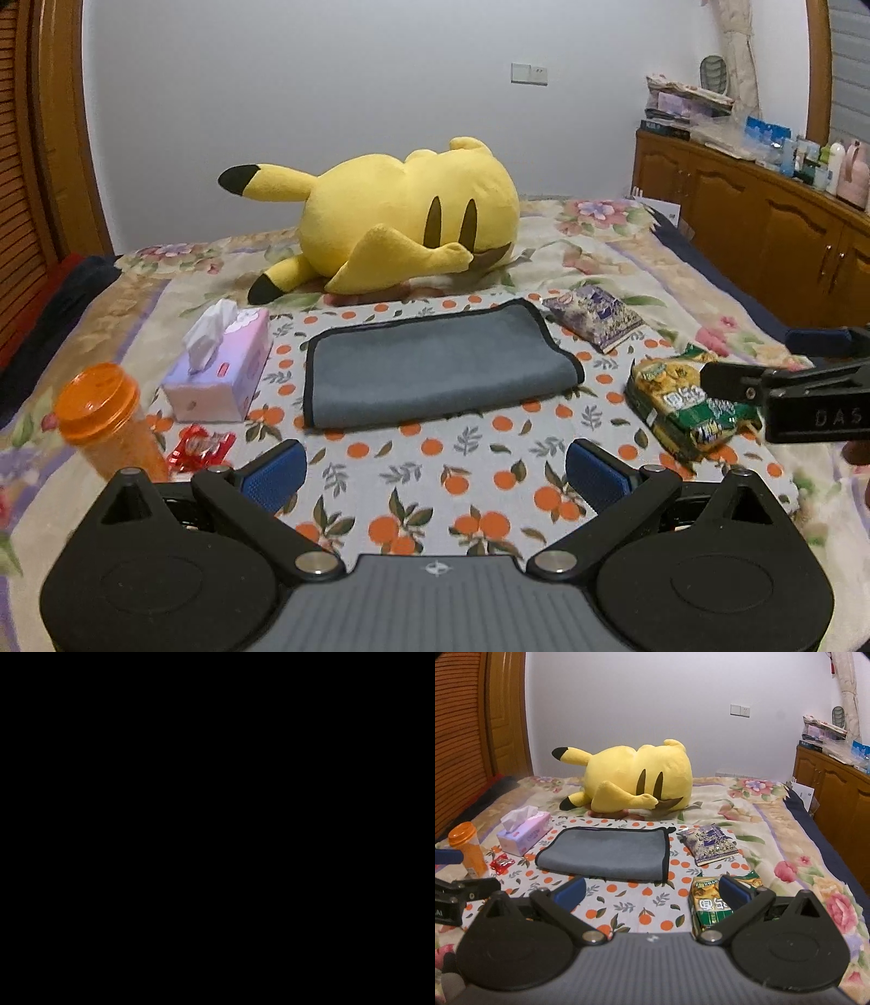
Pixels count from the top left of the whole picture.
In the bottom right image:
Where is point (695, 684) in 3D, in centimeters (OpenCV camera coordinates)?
(33.7, -117.2, 127.3)

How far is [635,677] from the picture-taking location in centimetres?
129.1

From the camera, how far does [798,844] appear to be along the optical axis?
521 millimetres

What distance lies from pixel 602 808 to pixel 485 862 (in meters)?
0.40

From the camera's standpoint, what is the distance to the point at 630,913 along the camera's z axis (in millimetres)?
326

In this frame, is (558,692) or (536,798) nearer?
(536,798)

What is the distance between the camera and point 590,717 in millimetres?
1502

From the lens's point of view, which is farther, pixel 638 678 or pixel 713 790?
pixel 638 678

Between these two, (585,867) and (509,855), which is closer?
(585,867)

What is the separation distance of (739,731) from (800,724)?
0.63 meters

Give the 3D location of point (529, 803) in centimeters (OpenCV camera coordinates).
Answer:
(-54.1, -12.2, 75.8)

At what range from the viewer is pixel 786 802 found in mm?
766

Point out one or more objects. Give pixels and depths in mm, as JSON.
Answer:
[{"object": "green snack bag", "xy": [709, 905], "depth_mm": 294}]

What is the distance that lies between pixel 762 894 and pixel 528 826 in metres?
0.55

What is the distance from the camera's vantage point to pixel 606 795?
0.59 meters

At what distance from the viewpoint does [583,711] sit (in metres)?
1.47

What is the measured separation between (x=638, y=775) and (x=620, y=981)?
0.64 metres

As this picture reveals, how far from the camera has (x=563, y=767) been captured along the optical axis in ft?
5.80
